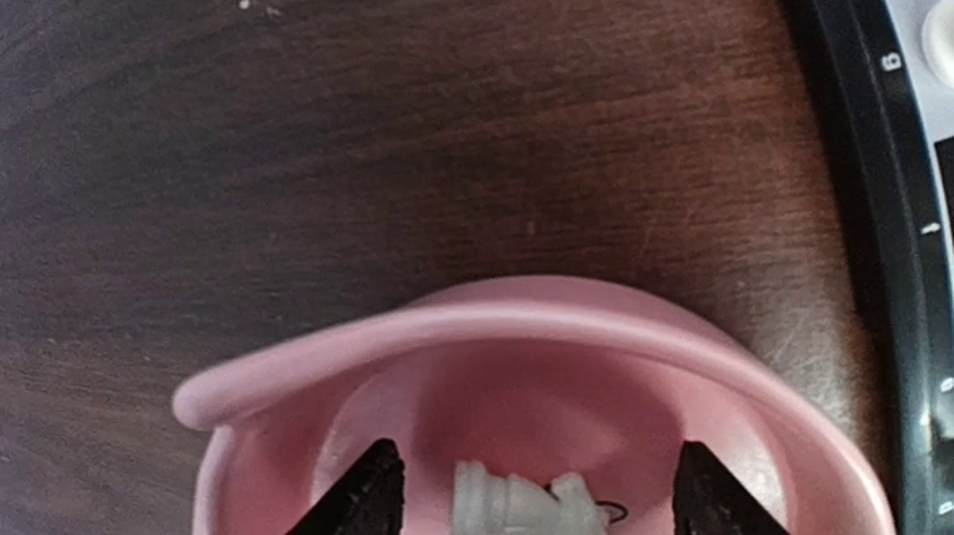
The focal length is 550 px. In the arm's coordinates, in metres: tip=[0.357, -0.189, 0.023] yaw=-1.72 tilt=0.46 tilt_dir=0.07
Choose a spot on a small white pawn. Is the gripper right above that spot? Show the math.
Small white pawn: pixel (507, 508)
Where the gripper would land: (542, 462)
Offset right in the image ≈ -0.006 m
Offset up in the image ≈ -0.009 m
Image right, in the arm's axes = (cos(yaw), sin(yaw)) = (cos(-1.72), sin(-1.72)) = (-0.149, -0.989)
Image up, in the arm's axes = (-sin(yaw), cos(yaw)) = (0.989, -0.149)
Move = offset right × image right + offset up × image up = -0.006 × (-0.149, -0.989) + (-0.009) × (0.989, -0.149) = (-0.008, 0.007) m
Goal = tip + move = (0.357, -0.189) + (-0.008, 0.007) = (0.349, -0.182) m
Distance to move = √((-0.008)² + 0.007²) = 0.011 m
Lined up (within 0.02 m)? 0.011 < 0.02, so yes
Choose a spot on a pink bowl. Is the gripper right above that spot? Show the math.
Pink bowl: pixel (539, 378)
Where the gripper would land: (542, 462)
Offset right in the image ≈ 0.000 m
Offset up in the image ≈ 0.019 m
Image right, in the arm's axes = (cos(yaw), sin(yaw)) = (cos(-1.72), sin(-1.72)) = (-0.149, -0.989)
Image up, in the arm's axes = (-sin(yaw), cos(yaw)) = (0.989, -0.149)
Move = offset right × image right + offset up × image up = 0.000 × (-0.149, -0.989) + 0.019 × (0.989, -0.149) = (0.019, -0.003) m
Goal = tip + move = (0.357, -0.189) + (0.019, -0.003) = (0.376, -0.192) m
Distance to move = √(0.019² + (-0.003)²) = 0.019 m
Lined up (within 0.02 m)? 0.019 < 0.02, so yes
